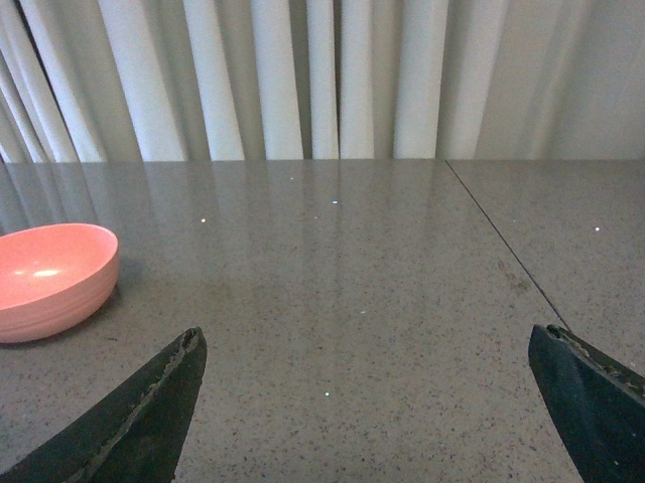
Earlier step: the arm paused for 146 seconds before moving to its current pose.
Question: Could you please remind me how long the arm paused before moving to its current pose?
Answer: The arm paused for 146 seconds.

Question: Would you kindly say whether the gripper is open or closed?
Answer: It is open.

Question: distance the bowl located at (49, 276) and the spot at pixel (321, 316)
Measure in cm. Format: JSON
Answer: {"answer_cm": 26.7}

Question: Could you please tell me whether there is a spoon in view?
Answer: No, there is no spoon in view.

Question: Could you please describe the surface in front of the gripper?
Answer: It is a smooth, grey-brown speckled surface with a dark seam, in front of pale curtains.

